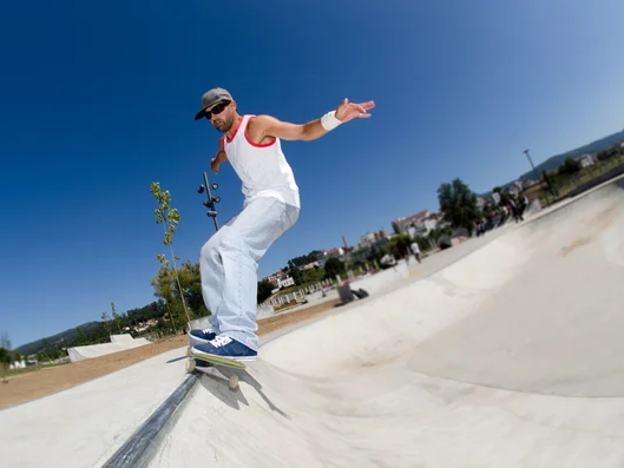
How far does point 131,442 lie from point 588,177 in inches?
1634

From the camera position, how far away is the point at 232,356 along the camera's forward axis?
240 centimetres

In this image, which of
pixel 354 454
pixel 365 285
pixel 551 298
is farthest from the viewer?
pixel 365 285

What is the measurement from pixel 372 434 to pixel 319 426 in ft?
1.45

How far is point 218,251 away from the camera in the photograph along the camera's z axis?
2.53m

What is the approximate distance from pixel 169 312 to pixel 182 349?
606 cm

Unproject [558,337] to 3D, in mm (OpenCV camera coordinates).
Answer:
(3126, 1320, 4263)

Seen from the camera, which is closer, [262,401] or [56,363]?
[262,401]

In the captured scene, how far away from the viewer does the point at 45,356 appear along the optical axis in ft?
28.3

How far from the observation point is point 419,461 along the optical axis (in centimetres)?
224

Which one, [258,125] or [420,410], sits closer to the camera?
[258,125]

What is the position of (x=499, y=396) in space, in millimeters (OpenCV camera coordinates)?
(1777, 1545, 3190)

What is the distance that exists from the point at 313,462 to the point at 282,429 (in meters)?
0.40

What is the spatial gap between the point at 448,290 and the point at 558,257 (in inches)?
104

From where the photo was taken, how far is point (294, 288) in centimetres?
790

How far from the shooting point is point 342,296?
557 inches

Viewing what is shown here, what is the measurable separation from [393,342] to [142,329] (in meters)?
9.68

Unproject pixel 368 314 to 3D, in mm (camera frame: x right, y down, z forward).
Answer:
(1280, 1824, 7657)

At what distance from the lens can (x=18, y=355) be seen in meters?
6.52

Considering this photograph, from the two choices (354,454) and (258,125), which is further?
(258,125)

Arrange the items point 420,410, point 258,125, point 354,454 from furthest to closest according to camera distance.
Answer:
point 420,410 → point 258,125 → point 354,454

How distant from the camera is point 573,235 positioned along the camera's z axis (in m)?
8.95

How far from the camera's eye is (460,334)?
575 centimetres
